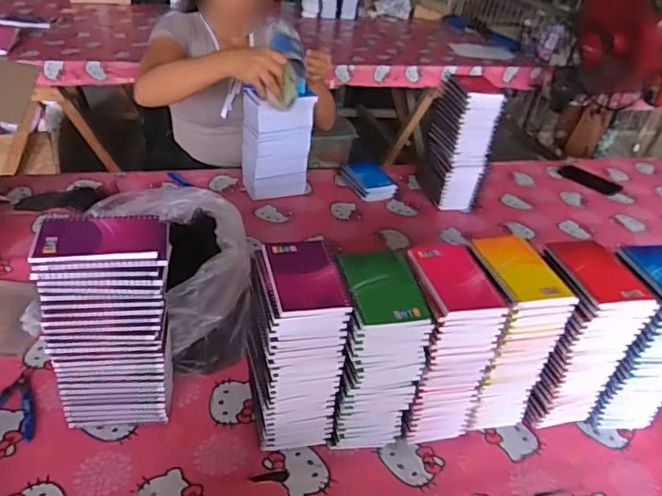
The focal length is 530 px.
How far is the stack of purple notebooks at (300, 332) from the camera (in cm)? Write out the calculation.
Opposite edges: (305, 241), (293, 448)
Actual span ≈ 27.1 cm
Span in the image = sqrt((305 - 293)^2 + (448 - 241)^2) = 207 px
Distance from the camera = focal length * actual span / span in the image = 530 * 27.1 / 207 = 69.4 cm
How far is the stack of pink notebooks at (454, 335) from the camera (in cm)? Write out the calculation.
Opposite edges: (455, 244), (454, 438)
Actual span ≈ 26.8 cm
Span in the image = sqrt((455 - 454)^2 + (438 - 244)^2) = 194 px
Distance from the camera = focal length * actual span / span in the image = 530 * 26.8 / 194 = 73.2 cm
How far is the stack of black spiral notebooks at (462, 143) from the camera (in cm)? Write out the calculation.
Opposite edges: (476, 77), (439, 210)
Actual span ≈ 32.9 cm
Span in the image = sqrt((476 - 439)^2 + (210 - 77)^2) = 138 px
Distance from the camera = focal length * actual span / span in the image = 530 * 32.9 / 138 = 126.4 cm
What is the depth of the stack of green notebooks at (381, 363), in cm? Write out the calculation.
Opposite edges: (387, 251), (378, 447)
Actual span ≈ 26.0 cm
Span in the image = sqrt((387 - 378)^2 + (447 - 251)^2) = 196 px
Distance from the camera = focal length * actual span / span in the image = 530 * 26.0 / 196 = 70.3 cm
